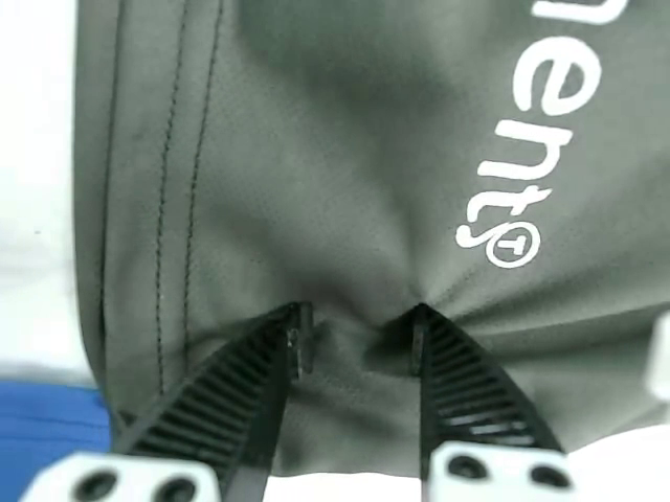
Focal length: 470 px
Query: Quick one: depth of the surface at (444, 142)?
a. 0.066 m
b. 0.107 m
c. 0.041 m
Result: b
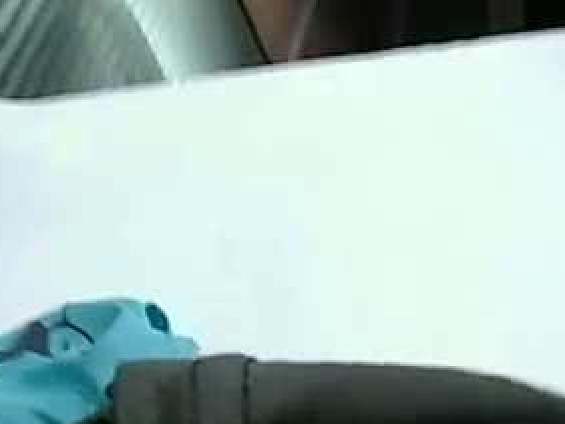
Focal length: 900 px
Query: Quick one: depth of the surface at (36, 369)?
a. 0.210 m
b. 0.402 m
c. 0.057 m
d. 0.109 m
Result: b
